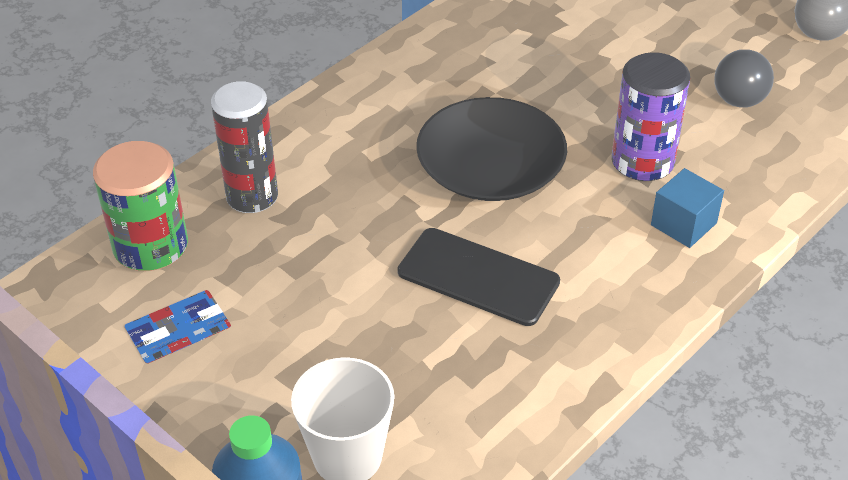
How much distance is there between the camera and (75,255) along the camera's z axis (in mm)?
1289

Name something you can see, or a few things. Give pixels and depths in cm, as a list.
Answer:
- block (687, 207): 126.4 cm
- can (650, 116): 129.0 cm

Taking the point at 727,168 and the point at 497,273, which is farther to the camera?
the point at 727,168

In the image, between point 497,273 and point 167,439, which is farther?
point 497,273

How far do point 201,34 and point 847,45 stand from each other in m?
1.857

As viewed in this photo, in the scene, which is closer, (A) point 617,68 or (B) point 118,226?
(B) point 118,226

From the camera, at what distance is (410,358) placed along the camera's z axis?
1.198 m

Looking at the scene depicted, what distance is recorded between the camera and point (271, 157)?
4.247 feet

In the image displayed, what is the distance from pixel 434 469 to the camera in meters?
1.114

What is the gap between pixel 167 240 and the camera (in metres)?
1.252

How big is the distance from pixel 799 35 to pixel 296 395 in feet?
2.611

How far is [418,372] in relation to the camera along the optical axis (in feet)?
3.892

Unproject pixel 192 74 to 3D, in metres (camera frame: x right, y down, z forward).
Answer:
(-0.520, -0.372, 2.952)

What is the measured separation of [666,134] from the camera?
1310mm

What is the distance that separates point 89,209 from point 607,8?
1427 mm

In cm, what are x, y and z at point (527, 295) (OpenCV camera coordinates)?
(9.8, 5.2, 123.9)

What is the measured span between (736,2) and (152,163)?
749 millimetres

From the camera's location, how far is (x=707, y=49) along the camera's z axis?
4.951 feet
